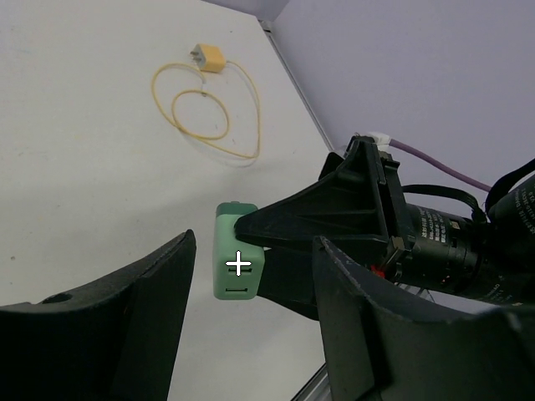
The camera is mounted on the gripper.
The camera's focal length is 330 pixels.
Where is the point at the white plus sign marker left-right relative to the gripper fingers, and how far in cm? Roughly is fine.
1cm left.
